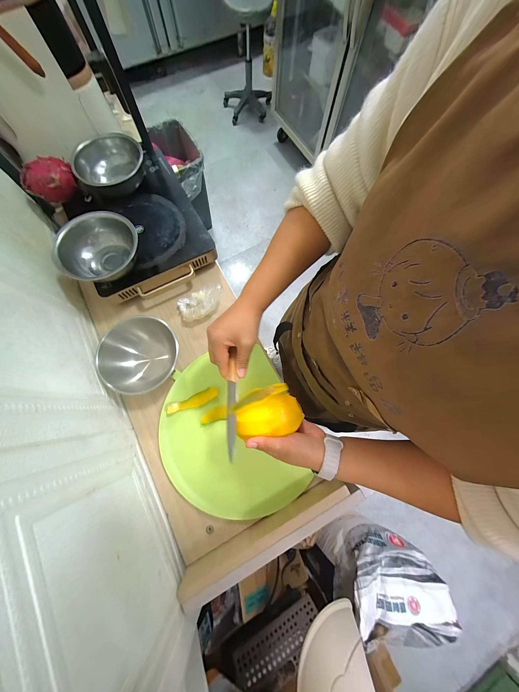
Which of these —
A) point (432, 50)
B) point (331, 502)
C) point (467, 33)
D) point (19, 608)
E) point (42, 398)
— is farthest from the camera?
point (331, 502)

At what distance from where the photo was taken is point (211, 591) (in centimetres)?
36.3

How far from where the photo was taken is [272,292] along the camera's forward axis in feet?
1.144

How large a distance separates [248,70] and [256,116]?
0.827 feet

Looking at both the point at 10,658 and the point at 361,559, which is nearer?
the point at 10,658

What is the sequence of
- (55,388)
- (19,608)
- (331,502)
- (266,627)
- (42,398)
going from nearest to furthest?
(19,608) < (42,398) < (55,388) < (331,502) < (266,627)

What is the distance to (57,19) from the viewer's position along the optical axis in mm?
458

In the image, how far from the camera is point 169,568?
366 mm

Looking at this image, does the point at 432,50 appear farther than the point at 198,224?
No

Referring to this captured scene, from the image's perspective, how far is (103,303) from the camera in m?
0.549

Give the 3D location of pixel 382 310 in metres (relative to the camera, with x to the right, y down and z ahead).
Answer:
(0.099, -0.029, 0.181)

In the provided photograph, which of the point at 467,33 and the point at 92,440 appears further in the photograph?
the point at 92,440

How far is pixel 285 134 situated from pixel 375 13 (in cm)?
81.4

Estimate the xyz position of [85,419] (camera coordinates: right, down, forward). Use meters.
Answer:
(-0.283, 0.119, 0.366)

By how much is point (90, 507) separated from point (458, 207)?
476 mm

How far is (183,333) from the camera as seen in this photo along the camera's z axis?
536 mm

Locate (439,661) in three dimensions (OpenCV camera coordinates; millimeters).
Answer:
(865, 1517, 1079)

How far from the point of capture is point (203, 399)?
488 millimetres

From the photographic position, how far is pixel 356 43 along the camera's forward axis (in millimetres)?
1007

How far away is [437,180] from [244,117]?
2521 mm

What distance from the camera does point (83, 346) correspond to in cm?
46.8

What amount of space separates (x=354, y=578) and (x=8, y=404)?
0.974 m

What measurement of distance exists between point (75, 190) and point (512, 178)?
0.785m
